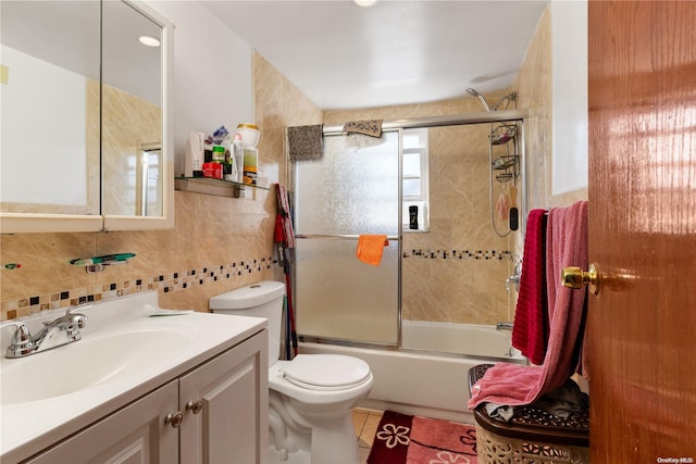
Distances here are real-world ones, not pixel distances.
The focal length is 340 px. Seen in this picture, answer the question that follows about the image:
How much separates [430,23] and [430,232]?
1.61 metres

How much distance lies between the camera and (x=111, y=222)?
1101mm

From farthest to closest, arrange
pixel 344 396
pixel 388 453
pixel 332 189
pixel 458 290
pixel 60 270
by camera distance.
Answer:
pixel 458 290 → pixel 332 189 → pixel 388 453 → pixel 344 396 → pixel 60 270

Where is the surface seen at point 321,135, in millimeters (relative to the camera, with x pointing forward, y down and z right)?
(2414, -682, -188)

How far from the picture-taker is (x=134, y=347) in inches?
43.1

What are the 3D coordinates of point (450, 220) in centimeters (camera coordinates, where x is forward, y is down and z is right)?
(291, -10, 87)

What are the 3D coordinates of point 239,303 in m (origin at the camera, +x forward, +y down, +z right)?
(1.66, 0.35, -0.53)

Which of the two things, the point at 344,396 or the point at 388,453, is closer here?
the point at 344,396

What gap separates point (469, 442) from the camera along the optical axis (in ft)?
6.23

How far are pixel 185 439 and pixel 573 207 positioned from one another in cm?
126

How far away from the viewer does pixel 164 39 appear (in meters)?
1.33

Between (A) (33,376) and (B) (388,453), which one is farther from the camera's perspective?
(B) (388,453)

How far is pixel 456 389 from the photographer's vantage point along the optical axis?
6.83 feet

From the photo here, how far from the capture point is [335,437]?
1.63 m

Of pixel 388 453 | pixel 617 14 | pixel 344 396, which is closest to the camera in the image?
pixel 617 14

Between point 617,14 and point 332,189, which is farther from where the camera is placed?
point 332,189

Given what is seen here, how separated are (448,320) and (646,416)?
2529mm

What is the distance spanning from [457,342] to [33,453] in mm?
2722

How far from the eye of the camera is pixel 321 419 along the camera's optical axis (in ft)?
5.31

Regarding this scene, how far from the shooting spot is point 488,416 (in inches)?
40.5

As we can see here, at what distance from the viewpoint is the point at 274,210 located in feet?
7.66

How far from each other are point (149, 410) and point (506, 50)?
2482 mm

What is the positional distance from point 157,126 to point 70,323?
74 centimetres
